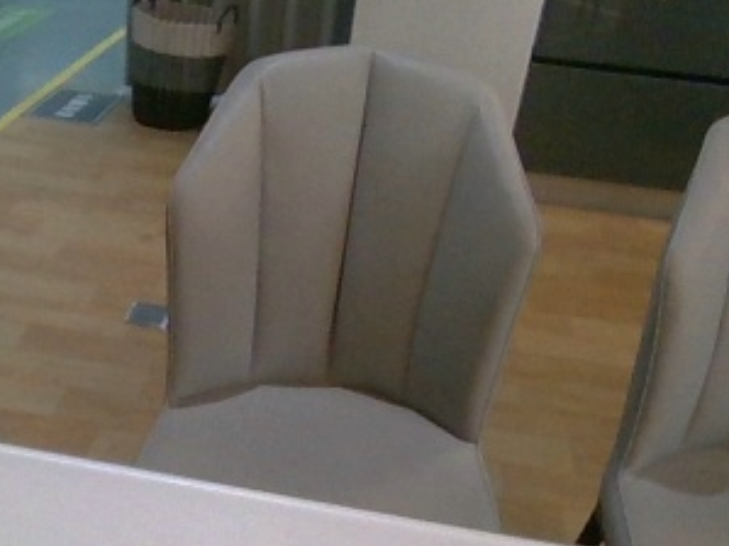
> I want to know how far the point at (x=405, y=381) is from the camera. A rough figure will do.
Roughly 5 feet.
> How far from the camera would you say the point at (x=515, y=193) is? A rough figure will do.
Roughly 4 feet.
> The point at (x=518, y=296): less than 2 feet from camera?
No.
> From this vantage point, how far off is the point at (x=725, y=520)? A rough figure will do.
Roughly 4 feet.
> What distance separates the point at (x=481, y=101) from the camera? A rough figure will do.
Roughly 4 feet.
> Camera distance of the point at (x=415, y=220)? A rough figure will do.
Roughly 4 feet.
